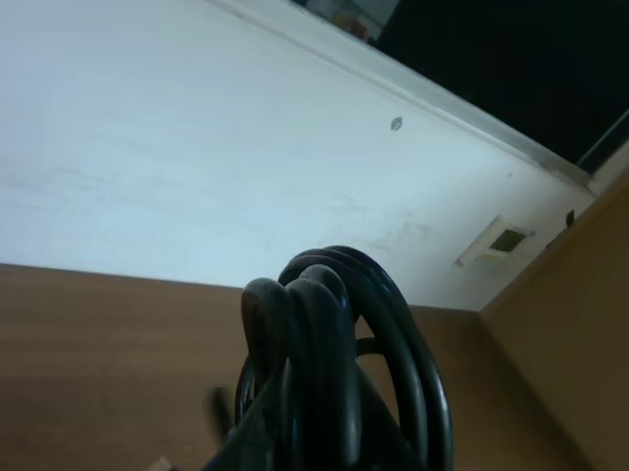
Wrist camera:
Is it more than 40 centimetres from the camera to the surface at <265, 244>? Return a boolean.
true

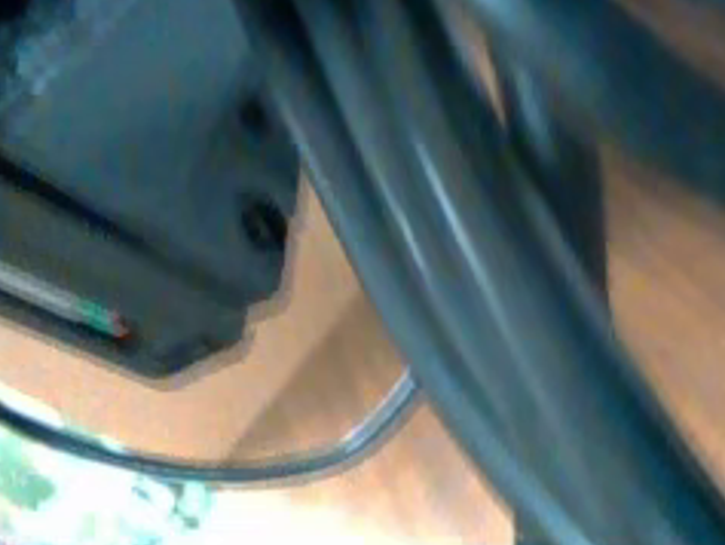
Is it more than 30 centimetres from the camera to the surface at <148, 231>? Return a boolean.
false

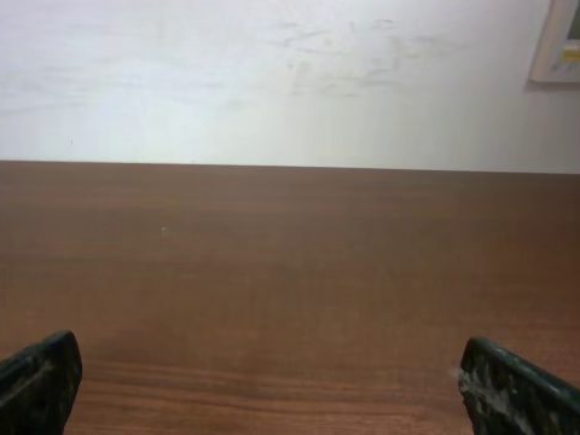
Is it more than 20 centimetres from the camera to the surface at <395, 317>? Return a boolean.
true

